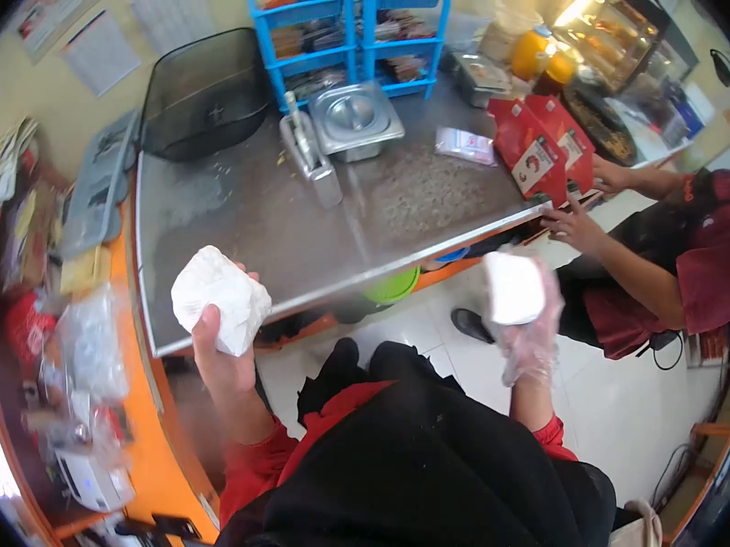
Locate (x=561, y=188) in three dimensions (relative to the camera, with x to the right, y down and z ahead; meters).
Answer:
(0.402, -0.172, 0.455)

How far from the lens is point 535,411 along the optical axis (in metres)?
0.280

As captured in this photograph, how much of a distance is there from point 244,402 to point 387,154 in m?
0.568

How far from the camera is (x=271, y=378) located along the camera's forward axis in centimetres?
119.1

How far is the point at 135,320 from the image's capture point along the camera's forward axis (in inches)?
20.61

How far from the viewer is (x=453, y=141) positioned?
589 mm

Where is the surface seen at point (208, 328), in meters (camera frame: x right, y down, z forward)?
(-0.114, 0.040, 0.181)

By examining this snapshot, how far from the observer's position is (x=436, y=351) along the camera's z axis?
1.276 metres

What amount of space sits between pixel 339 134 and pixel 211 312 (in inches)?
17.72

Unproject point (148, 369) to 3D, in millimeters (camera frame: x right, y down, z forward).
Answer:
(-513, 230, 493)

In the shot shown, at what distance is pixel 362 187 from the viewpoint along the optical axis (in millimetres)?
581

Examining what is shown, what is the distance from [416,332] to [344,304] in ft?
1.232

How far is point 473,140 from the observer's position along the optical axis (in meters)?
0.590

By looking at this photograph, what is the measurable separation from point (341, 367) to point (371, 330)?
10.88 inches

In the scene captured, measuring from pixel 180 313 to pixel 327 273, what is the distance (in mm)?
363

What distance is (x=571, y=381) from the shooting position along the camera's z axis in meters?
1.121

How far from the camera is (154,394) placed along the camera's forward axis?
482mm
